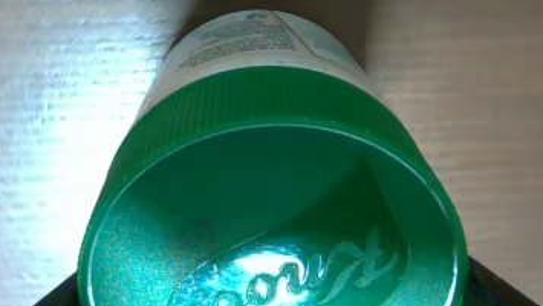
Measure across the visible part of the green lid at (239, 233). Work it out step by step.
Real size ≈ 5.8 cm
Edges: (88, 231), (463, 237)
Apparent size = √((463 - 88)² + (237 - 231)²) = 375 px
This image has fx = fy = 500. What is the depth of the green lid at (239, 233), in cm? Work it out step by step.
Depth = focal length × real size / apparent size = 500 × 5.8 / 375 = 7.7 cm
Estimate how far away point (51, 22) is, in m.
0.146
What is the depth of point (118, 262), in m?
0.077
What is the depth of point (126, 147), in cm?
8.5
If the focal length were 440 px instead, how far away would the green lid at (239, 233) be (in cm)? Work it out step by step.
Depth = focal length × real size / apparent size = 440 × 5.8 / 375 = 6.8 cm
